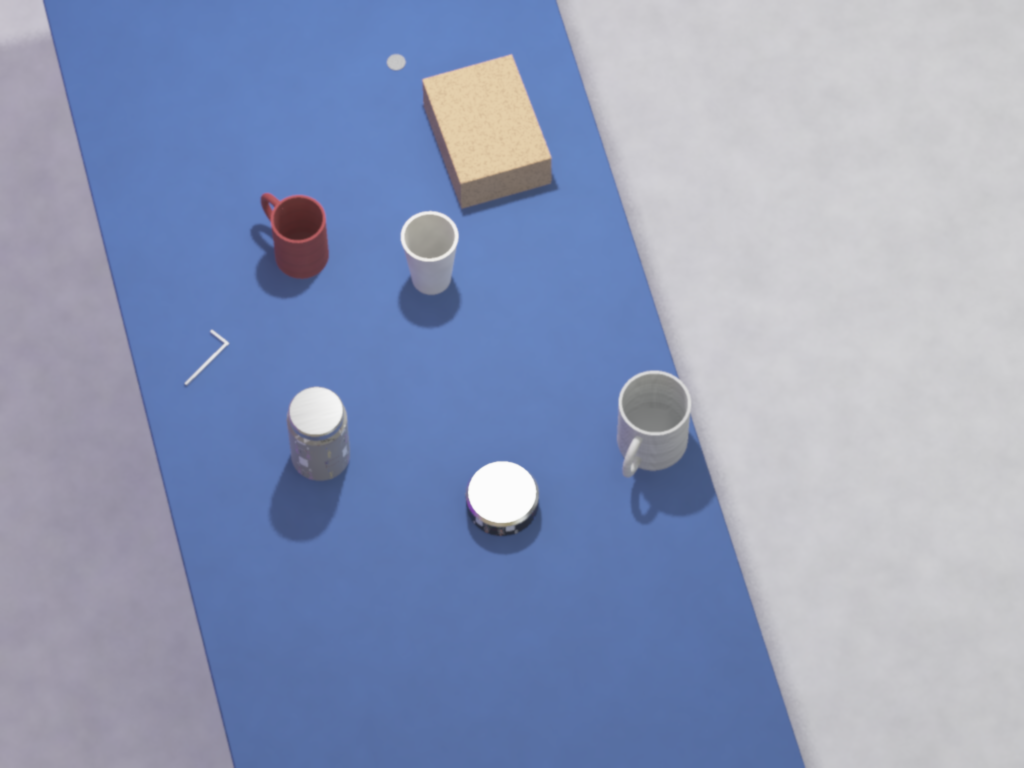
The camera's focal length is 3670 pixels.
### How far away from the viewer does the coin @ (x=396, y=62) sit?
4.57 m.

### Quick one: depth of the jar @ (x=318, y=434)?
4.20 m.

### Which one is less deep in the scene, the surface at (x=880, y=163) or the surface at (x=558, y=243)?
The surface at (x=558, y=243).

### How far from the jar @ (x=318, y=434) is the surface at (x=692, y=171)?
1.23 m.

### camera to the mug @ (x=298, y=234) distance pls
4.45 m.

